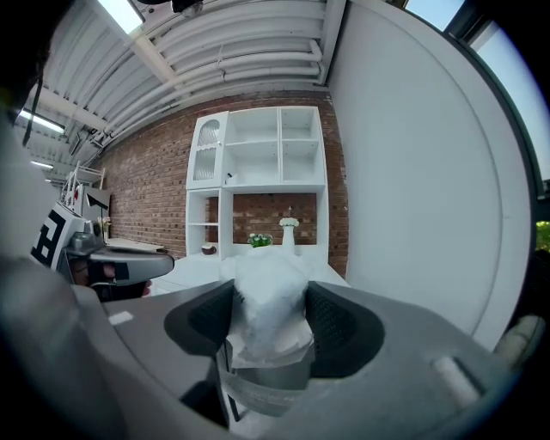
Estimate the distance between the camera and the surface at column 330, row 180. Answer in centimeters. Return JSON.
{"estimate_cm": 108.1}
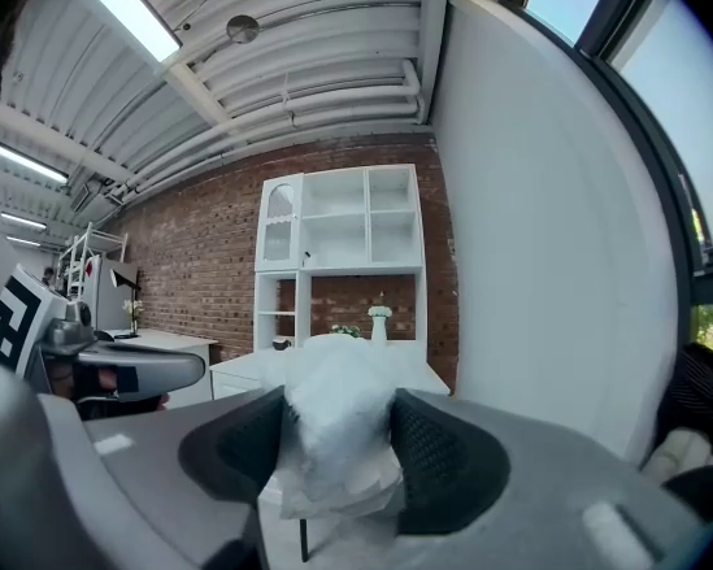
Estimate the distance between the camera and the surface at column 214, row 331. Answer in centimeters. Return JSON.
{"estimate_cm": 141.7}
